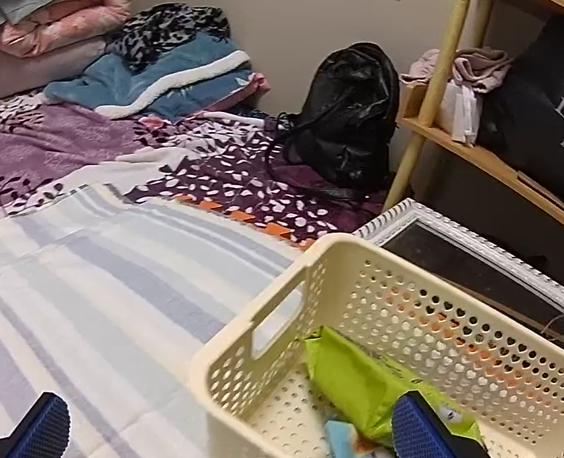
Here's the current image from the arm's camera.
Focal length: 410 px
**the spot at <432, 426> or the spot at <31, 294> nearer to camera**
The spot at <432, 426>

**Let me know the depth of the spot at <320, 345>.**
Around 283 mm

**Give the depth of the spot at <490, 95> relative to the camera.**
Around 643 mm

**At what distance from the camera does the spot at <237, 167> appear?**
Around 856 mm

